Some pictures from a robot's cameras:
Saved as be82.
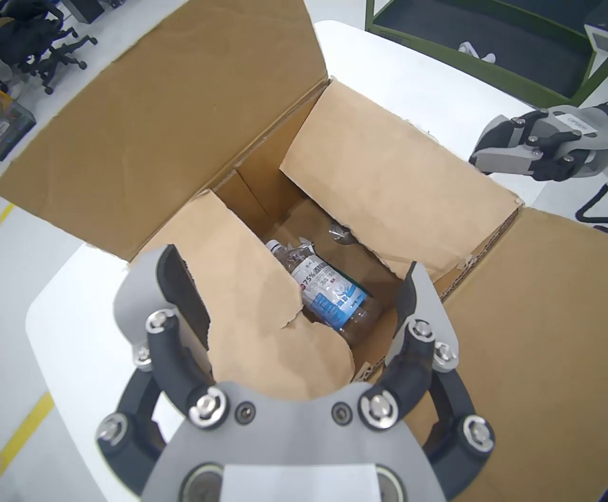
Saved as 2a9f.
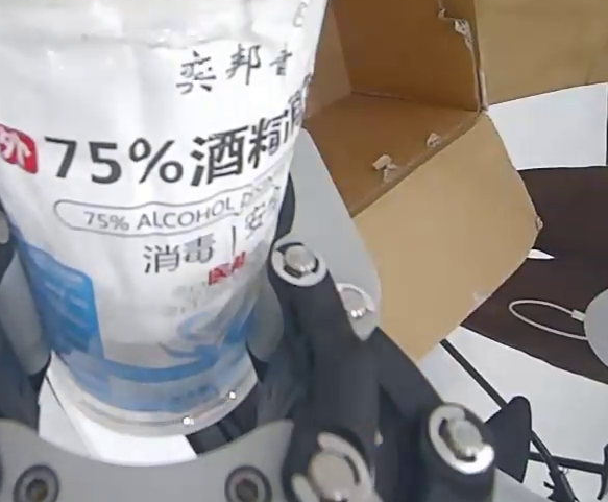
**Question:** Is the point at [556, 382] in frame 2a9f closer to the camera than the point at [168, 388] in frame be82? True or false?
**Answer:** False

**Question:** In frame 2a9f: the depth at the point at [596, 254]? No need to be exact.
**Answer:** 0.97 meters

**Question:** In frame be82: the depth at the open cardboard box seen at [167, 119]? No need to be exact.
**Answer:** 0.20 meters

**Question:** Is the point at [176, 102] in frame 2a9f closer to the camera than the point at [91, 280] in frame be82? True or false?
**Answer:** True

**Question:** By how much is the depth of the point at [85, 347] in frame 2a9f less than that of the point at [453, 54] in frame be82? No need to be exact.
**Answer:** 0.52 meters

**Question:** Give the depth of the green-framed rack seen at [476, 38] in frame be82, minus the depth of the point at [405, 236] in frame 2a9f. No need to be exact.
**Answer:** 0.20 meters

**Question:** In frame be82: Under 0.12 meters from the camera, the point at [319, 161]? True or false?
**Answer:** False

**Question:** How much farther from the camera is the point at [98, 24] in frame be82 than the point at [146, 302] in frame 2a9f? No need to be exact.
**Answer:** 1.93 meters

